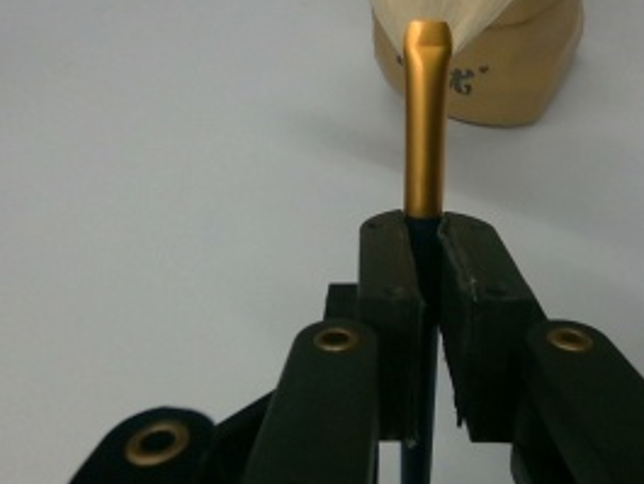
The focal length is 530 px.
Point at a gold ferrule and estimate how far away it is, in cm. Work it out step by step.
Location: (426, 35)
Endpoints: (427, 20), (427, 217)
Size in pixels = 217 - 20 = 197 px
True size ≈ 3.1 cm
Depth = focal length · true size / size in pixels = 530 · 3.1 / 197 = 8.3 cm
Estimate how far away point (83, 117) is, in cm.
28.9
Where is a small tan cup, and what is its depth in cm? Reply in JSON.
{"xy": [509, 69], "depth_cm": 18.4}
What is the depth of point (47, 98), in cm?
30.5
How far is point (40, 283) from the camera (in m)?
0.243
